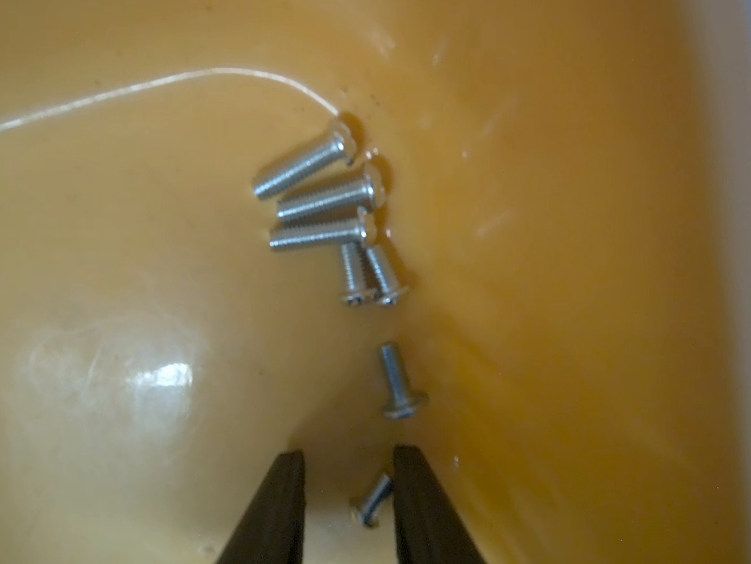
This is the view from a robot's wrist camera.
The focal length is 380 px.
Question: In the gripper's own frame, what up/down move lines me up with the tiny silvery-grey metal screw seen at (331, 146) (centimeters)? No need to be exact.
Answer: up by 7 centimeters

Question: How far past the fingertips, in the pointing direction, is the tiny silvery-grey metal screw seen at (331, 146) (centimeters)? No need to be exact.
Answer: 2 centimeters

